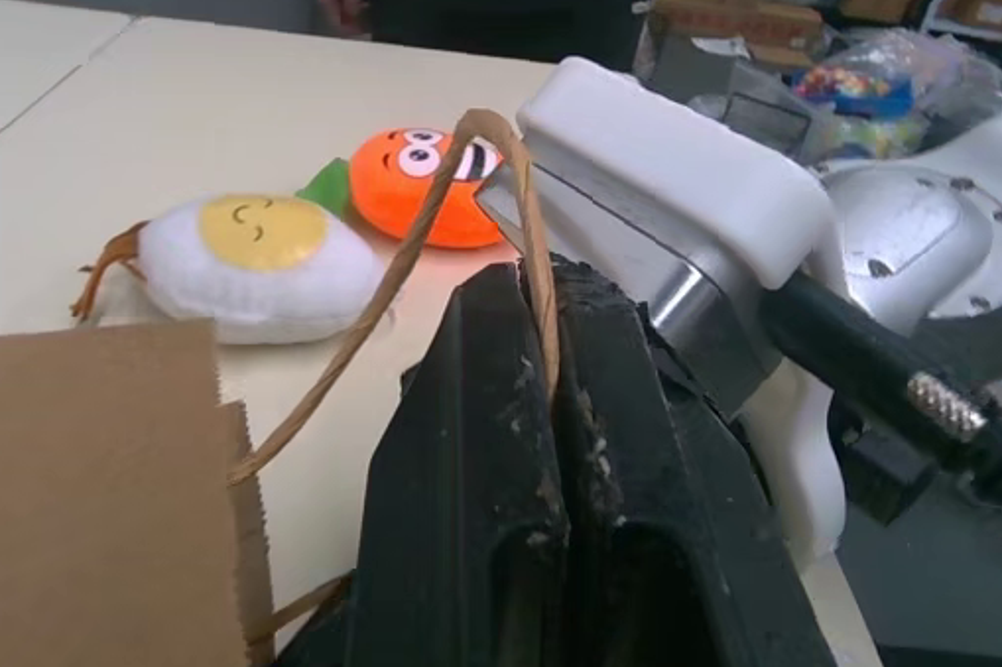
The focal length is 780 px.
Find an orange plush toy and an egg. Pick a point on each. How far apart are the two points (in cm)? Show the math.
Orange plush toy: pixel (394, 164), depth: about 35.6 cm
Egg: pixel (266, 266), depth: about 27.9 cm
Difference across the image: about 5.8 cm
Depth difference = 35.6 - 27.9 = 7.7 cm
Total distance = sqrt(difference across the image^2 + depth difference^2) = sqrt(5.8^2 + 7.7^2) = 9.6 cm
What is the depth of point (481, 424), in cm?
6.2
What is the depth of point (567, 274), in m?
0.081
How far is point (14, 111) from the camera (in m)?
0.451
